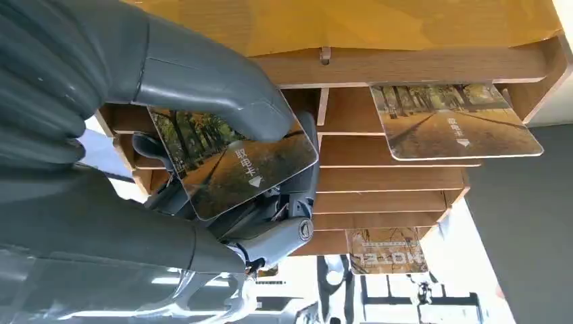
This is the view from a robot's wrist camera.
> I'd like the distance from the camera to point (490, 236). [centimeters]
29.6 centimeters
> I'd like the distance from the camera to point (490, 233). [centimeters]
29.8 centimeters
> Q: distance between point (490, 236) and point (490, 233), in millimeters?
4 millimeters
